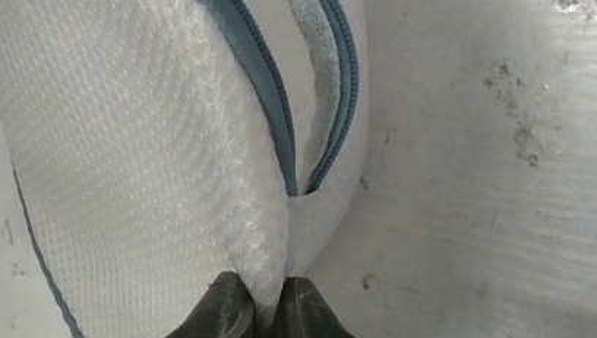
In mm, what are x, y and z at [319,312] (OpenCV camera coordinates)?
(4, 26, 112)

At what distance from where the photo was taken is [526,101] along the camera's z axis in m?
0.169

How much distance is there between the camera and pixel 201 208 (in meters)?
0.143

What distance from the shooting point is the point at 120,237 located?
0.587 feet

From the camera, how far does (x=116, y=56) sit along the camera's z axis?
0.149 meters

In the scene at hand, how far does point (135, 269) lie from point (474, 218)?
9.7cm

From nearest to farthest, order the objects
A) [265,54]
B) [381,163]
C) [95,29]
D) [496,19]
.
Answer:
[265,54], [95,29], [496,19], [381,163]

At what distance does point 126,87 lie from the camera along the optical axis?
0.495ft

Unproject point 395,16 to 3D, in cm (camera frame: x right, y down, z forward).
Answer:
(2.8, -4.4, 19.0)

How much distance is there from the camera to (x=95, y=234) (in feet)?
0.620

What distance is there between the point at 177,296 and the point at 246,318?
53mm

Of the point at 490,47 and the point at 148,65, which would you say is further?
the point at 490,47

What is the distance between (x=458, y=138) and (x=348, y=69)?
5.5 centimetres

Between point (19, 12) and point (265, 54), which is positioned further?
point (19, 12)

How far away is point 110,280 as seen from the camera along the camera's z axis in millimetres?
192

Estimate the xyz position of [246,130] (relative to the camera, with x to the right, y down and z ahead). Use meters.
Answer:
(-0.010, -0.007, 0.125)

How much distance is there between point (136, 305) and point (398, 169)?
0.088 metres

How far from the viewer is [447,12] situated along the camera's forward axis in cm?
18.1

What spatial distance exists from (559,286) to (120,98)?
0.122 metres

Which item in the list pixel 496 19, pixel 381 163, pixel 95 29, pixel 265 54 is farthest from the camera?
pixel 381 163

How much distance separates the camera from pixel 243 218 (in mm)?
129
